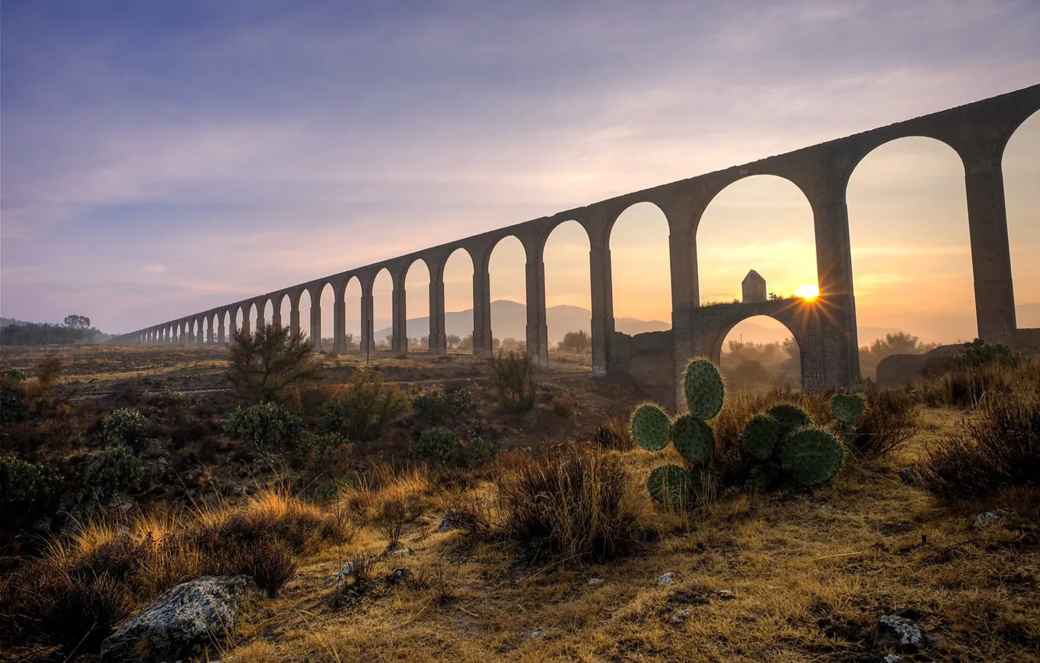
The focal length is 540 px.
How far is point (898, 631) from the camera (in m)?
2.143
